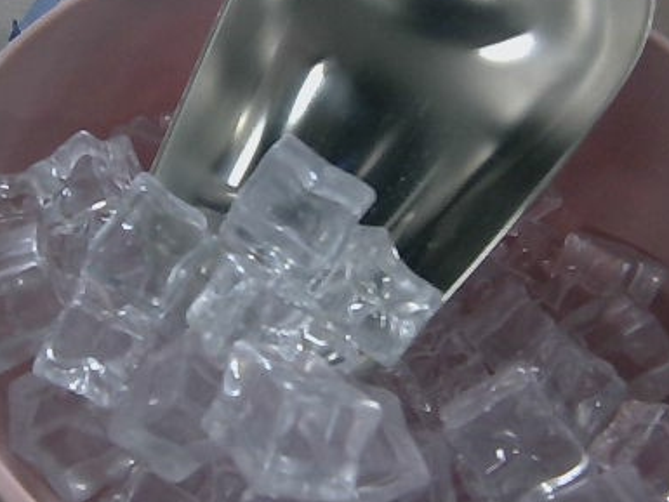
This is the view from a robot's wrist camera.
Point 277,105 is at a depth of 20.6 centimeters.
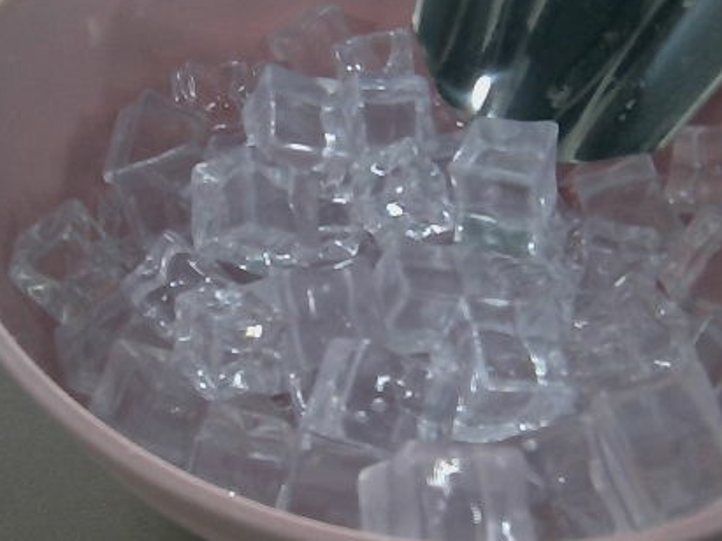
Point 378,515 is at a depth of 13.6 centimeters.
